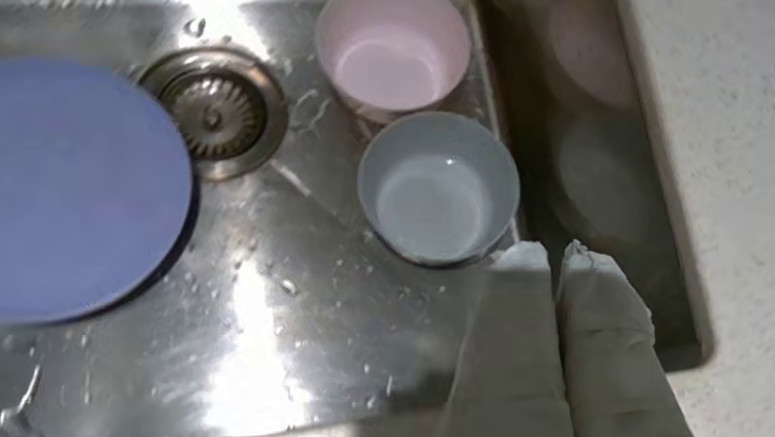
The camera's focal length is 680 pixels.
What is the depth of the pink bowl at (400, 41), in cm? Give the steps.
Actual size: about 12.4 cm
Edge pixels: (323, 68), (462, 20)
Size in pixels = sqrt((462 - 323)^2 + (68 - 20)^2) = 147 px
Depth = focal length * actual size / size in pixels = 680 * 12.4 / 147 = 57.4 cm
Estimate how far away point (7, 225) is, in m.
0.484
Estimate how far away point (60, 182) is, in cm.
50.0
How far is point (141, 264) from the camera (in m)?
0.495
